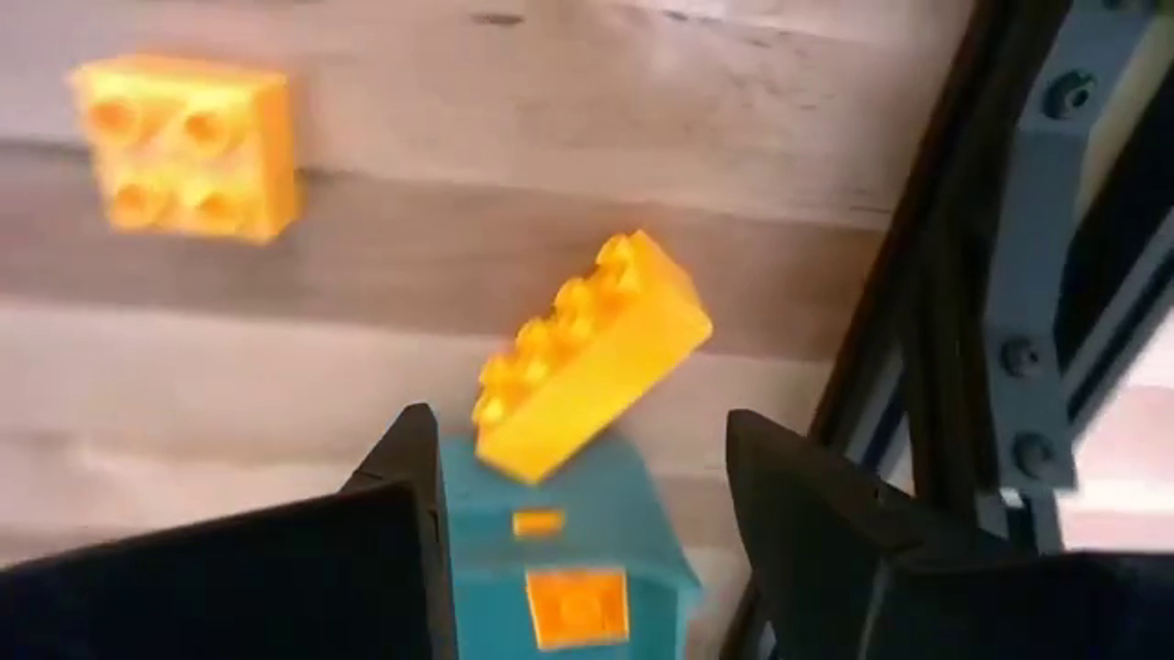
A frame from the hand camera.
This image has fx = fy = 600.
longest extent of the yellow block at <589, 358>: 0.070 metres.
